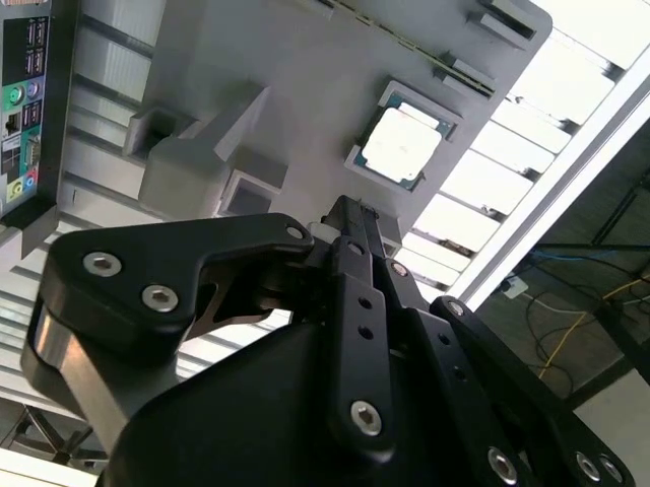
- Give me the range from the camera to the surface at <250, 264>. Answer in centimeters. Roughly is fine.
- Roughly 10 cm.
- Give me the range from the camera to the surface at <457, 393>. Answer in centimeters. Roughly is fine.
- Roughly 8 cm.
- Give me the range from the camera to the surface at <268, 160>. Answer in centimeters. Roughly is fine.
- Roughly 29 cm.
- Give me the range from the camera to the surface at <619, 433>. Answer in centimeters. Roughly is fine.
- Roughly 150 cm.
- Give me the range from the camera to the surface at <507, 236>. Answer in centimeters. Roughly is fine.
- Roughly 33 cm.
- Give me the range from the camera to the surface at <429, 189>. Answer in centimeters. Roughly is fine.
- Roughly 30 cm.
